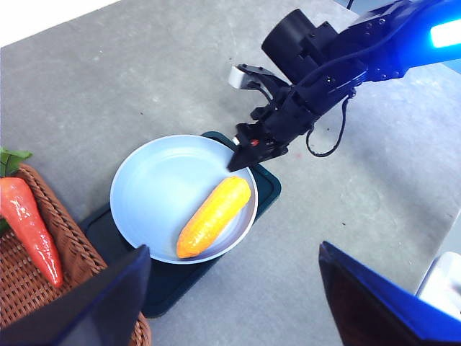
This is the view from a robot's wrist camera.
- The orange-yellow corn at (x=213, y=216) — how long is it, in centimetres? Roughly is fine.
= 14
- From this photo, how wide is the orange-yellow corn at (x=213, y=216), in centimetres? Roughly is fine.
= 5
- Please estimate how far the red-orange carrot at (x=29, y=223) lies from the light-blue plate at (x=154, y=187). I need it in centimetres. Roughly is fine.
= 17
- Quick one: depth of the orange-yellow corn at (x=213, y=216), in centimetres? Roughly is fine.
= 44
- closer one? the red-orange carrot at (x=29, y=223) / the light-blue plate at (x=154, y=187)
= red-orange carrot
